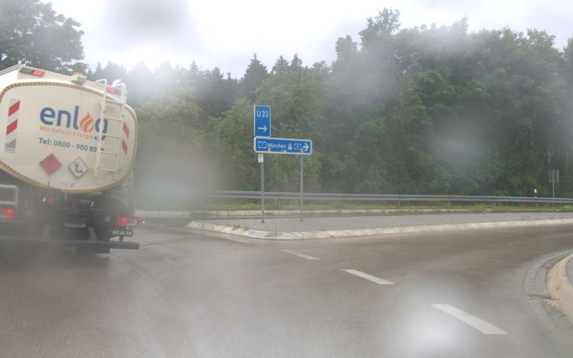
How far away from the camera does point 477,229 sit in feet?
63.9

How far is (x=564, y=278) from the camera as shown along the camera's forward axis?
345 inches

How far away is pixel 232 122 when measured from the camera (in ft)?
57.9

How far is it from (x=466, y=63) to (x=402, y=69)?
4.44m

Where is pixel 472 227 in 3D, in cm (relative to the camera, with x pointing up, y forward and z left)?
(-162, 1997, -651)

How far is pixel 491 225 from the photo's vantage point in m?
20.7

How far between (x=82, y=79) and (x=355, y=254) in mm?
10966

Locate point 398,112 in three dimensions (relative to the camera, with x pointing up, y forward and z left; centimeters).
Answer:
(403, 3662, -720)

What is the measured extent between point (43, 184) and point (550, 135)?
42.0 metres

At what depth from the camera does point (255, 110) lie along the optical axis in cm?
1739

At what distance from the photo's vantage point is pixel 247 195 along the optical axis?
1772 centimetres

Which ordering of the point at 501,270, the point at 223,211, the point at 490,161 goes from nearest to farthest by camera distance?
the point at 501,270 → the point at 223,211 → the point at 490,161

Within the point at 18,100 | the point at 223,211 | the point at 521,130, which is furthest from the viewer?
the point at 521,130

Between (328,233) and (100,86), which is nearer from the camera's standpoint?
(100,86)

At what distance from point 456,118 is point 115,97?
107 feet

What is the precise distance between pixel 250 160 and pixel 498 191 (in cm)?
2699

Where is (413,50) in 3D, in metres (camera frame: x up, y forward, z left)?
(8.44, 39.19, -8.72)

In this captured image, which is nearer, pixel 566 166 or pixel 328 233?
pixel 328 233

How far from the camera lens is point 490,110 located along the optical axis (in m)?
39.3

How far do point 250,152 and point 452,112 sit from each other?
77.3ft

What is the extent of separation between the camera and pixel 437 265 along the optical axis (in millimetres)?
10882

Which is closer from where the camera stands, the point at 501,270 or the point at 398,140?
the point at 501,270

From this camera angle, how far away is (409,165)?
38.0m
